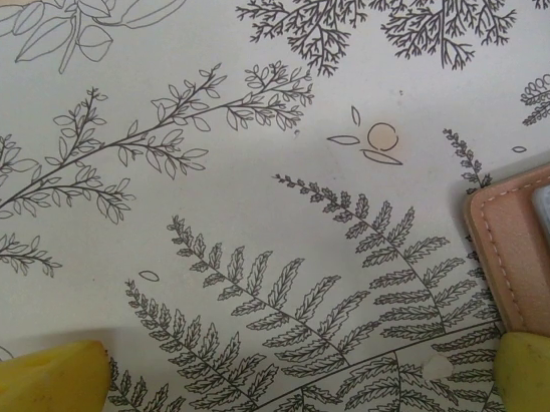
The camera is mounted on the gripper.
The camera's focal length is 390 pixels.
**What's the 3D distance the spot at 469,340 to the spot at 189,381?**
approximately 7.0 cm

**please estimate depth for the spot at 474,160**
approximately 9.4 cm

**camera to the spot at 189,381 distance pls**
approximately 9.7 cm

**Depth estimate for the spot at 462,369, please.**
approximately 9.1 cm

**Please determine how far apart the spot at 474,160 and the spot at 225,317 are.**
approximately 7.3 cm

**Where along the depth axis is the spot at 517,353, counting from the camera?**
approximately 8.1 cm

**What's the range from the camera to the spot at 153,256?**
approximately 10.0 cm

